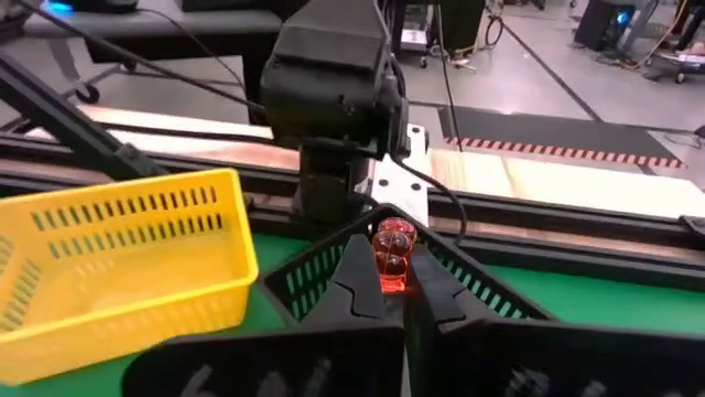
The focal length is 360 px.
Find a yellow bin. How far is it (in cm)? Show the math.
Position in the image: (128, 260)
Opposite edges: (108, 184), (132, 352)
Span in the image = sqrt((132 - 108)^2 + (352 - 184)^2) = 170 px
True span: about 11.4 cm
Distance from the camera = focal length * true span / span in the image = 360 * 11.4 / 170 = 24.1 cm
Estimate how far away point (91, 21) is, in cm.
50.7
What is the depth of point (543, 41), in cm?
431.7
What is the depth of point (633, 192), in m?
0.39
